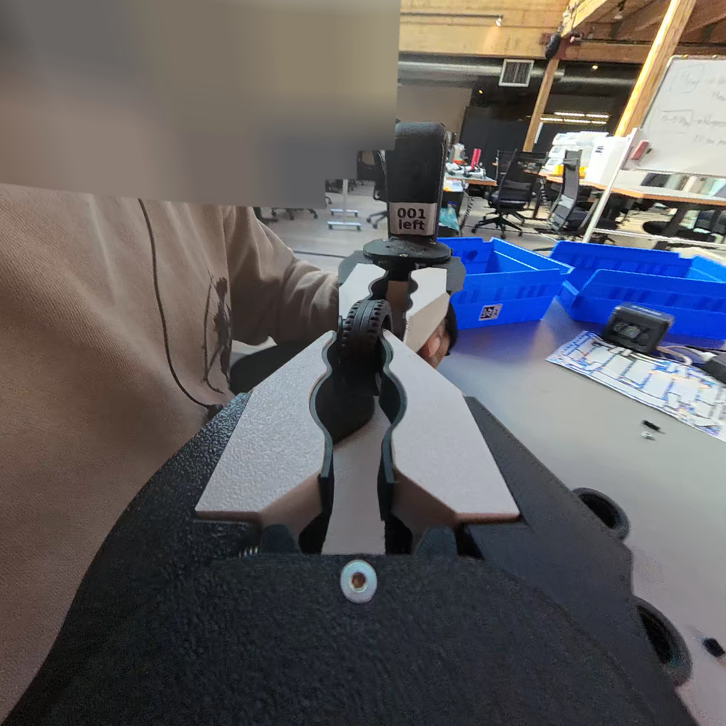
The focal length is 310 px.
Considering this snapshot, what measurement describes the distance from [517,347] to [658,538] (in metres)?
0.297

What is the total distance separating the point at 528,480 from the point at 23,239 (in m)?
0.221

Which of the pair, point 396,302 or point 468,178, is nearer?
point 396,302

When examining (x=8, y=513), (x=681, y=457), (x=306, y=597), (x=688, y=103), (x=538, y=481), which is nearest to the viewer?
(x=306, y=597)

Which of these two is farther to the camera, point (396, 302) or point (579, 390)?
point (579, 390)

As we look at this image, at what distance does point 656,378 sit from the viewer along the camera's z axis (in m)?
0.455

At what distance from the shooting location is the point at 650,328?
49.4 centimetres

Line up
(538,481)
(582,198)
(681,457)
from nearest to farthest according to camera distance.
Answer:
(538,481) → (681,457) → (582,198)

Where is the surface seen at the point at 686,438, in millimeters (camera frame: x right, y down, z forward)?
(365, 85, 357)

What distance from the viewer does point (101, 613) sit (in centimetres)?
4.9

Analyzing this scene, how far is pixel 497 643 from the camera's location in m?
0.044

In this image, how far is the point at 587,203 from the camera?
344.6 centimetres

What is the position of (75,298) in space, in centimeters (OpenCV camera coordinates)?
(-14.8, -3.3, 16.0)

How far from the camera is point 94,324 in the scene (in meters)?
0.168

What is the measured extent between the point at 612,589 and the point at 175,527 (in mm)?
78

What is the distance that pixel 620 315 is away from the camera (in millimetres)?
519

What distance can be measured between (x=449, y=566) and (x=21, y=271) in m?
0.203

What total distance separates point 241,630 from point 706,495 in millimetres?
431

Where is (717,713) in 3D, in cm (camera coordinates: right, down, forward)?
(19.8, 19.5, 17.7)

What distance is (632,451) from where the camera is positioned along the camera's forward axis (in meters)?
0.337

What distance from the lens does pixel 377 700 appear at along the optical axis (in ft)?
0.128

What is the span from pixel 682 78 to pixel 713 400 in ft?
9.516
